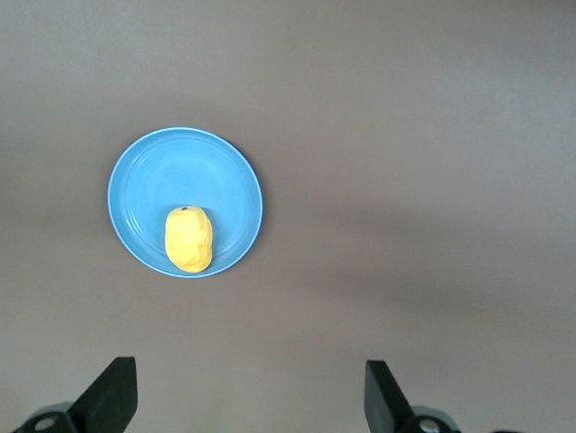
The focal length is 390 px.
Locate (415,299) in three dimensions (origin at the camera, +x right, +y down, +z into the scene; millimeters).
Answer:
(184, 120, 560)

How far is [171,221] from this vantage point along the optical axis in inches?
18.94

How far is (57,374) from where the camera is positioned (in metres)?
0.58

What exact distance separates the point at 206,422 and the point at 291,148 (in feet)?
1.48

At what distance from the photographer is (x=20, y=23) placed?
46.0 centimetres

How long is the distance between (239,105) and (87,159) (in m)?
0.21

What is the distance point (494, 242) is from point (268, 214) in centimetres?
31.4

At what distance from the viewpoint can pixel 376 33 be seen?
1.553 ft

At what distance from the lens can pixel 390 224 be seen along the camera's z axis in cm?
53.3

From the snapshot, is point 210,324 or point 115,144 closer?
point 115,144

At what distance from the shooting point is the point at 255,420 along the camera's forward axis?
0.61 m

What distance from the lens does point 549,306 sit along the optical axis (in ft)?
1.86

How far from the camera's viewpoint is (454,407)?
0.61m

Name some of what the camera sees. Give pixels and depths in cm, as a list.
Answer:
- plate (152, 182): 50.6 cm
- potato (188, 242): 48.0 cm

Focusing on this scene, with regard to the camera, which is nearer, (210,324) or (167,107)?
(167,107)

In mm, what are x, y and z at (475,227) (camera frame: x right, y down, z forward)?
(257, 15, 536)

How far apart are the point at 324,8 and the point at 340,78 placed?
0.08m

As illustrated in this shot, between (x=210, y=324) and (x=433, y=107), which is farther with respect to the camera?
(x=210, y=324)
